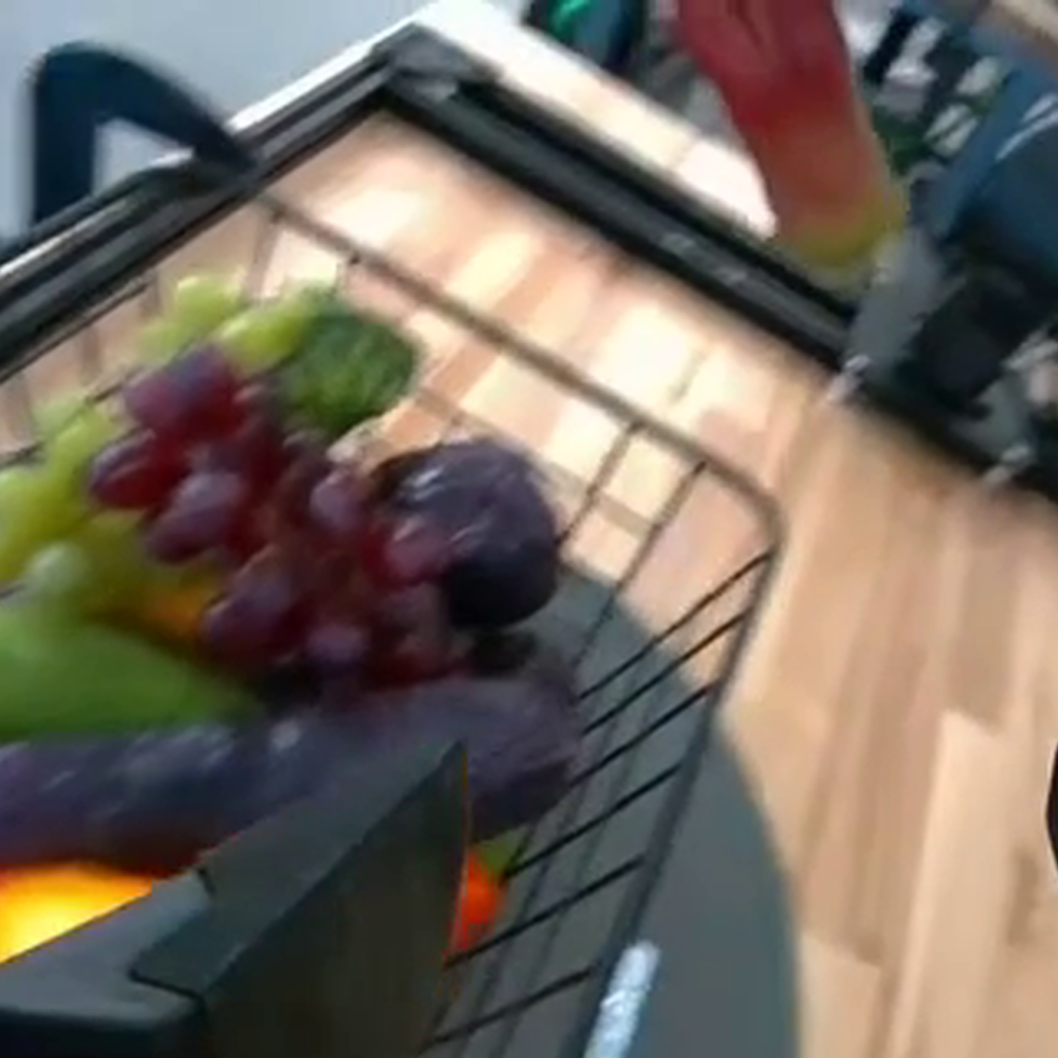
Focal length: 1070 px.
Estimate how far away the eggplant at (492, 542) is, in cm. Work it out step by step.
Physical size ≈ 5.6 cm
Edges: (438, 446), (532, 612)
Size in pixels = sqrt((532 - 438)^2 + (612 - 446)^2) = 191 px
Depth = focal length * physical size / size in pixels = 1070 * 5.6 / 191 = 31.4 cm
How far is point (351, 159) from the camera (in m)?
0.568
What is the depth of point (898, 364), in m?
0.634
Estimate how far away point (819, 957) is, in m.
0.396
